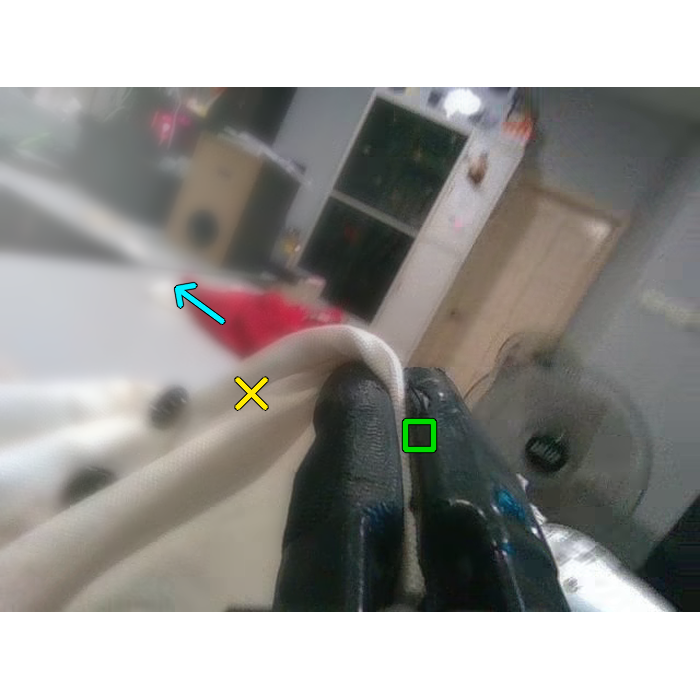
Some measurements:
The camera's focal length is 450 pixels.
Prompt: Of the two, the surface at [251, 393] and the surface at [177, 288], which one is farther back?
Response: The surface at [177, 288].

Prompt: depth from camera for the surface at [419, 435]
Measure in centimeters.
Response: Approximately 6.9 cm.

